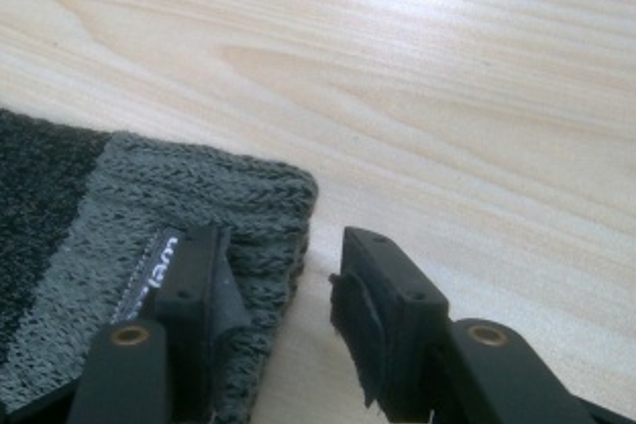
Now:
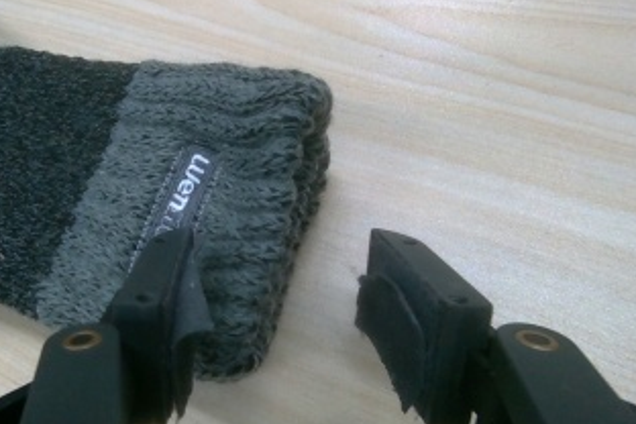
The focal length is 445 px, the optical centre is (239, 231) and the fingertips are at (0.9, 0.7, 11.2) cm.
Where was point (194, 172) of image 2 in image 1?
[169, 256]
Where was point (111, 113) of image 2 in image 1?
[78, 185]
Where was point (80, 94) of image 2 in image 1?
[44, 162]
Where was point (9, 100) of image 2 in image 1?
out of view
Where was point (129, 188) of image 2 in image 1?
[99, 271]
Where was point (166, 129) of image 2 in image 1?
[141, 210]
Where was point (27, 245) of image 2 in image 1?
out of view
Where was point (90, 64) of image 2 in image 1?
[56, 129]
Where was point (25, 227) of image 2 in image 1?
out of view
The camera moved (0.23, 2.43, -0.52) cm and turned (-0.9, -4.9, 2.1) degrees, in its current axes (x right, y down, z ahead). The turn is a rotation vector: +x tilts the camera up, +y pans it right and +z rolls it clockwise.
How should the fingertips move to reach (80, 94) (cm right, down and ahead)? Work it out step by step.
Same point in image 1: (44, 162)
Lens distortion: small
Without the rotation = (44, 162) rotated by (0.9, 4.9, -2.1) degrees = (85, 164)
Parallax in y = 164 − 94 = 70 px
Pixels from centre = 164 − 231 = -67 px
Depth = (focal length × move down − pixels from centre × move ahead) / parallax = (445 × 2.43 − (-67) × (-0.52)) / 70 = (1081.35 − 34.84) / 70 = 1046.51 / 70 = 15.0 cm
Right of the camera = (x − centre x) × depth / focal length = (80 − 239) × 15.0 / 445 = -5.4 cm
Down from the camera = (y − centre y) × depth / focal length = (94 − 231) × 15.0 / 445 = -4.6 cm
From the fingertips = (right, down, depth) − fingertips = (-5.4, -4.6, 15.0) − (0.9, 0.7, 11.2) = (-6.3, -5.3, 3.8) cm
Would the fingertips close on that exact spot? no
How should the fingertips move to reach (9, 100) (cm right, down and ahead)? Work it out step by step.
Same point in image 1: out of view, so can't triangulate
Estimated depth ≈ 15.3 cm
Right of the camera = (x − centre x) × depth / focal length = (9 − 239) × 15.3 / 445 = -7.9 cm
Down from the camera = (y − centre y) × depth / focal length = (100 − 231) × 15.3 / 445 = -4.5 cm
From the fingertips = (right, down, depth) − fingertips = (-7.9, -4.5, 15.3) − (0.9, 0.7, 11.2) = (-8.8, -5.2, 4.1) cm
Would the fingertips close on that exact spot? no
